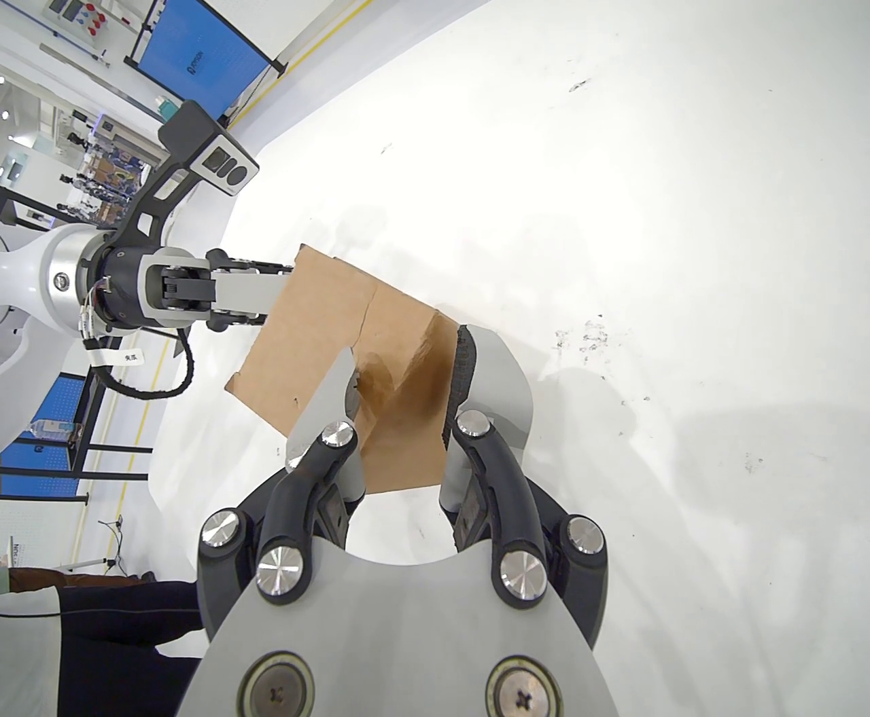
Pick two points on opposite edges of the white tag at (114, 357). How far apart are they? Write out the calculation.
Real size ≈ 3.1 cm
Endpoints: (89, 358), (143, 356)
Size in pixels = √((143 - 89)² + (358 - 356)²) = 54 px
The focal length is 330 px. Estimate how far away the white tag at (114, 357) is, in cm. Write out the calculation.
Depth = focal length · real size / size in pixels = 330 · 3.1 / 54 = 18.9 cm
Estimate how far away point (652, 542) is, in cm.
11.6
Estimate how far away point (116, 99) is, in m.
2.781
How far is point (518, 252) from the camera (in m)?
0.189
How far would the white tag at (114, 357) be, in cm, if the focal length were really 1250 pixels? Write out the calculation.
Depth = focal length · real size / size in pixels = 1250 · 3.1 / 54 = 71.8 cm
